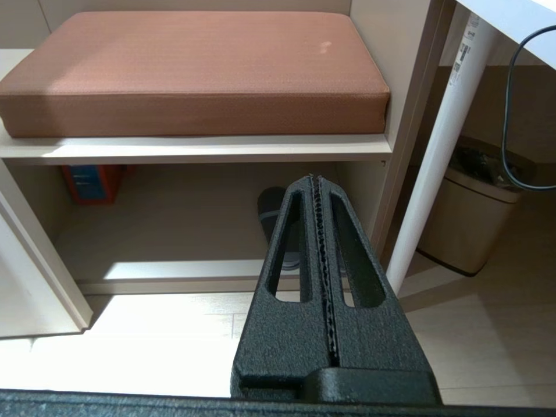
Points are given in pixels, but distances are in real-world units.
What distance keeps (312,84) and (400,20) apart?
0.173 m

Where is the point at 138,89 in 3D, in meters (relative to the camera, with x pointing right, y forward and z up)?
(-0.236, 0.635, 0.202)

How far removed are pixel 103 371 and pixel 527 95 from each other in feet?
4.557

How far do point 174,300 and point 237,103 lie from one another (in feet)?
1.726

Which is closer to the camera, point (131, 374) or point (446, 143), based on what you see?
point (446, 143)

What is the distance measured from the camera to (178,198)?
1086mm

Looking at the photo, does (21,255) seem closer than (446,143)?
No

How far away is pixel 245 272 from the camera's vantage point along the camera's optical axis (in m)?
0.915

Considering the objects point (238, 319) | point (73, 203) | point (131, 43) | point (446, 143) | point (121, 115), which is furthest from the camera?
point (73, 203)

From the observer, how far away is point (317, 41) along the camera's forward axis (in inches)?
31.28

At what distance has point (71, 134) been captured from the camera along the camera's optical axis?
676 mm

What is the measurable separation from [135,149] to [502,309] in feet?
2.993

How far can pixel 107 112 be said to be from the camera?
65.1 centimetres

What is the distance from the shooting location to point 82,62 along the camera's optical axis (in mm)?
697

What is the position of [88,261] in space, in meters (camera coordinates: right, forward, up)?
(-0.472, 0.932, -0.132)

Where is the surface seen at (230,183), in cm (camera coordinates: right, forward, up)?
(-14.3, 112.6, 7.4)

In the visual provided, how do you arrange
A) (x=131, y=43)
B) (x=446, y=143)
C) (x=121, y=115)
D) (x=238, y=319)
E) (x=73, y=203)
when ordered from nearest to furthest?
(x=446, y=143) < (x=121, y=115) < (x=131, y=43) < (x=238, y=319) < (x=73, y=203)

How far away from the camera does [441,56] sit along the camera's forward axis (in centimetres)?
55.1

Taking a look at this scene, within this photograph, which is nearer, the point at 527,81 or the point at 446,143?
the point at 446,143

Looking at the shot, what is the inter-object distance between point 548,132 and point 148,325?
4.547 ft

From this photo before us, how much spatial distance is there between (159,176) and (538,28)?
3.343 feet

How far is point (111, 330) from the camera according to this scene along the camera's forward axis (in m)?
0.867

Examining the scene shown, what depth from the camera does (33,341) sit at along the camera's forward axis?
843mm
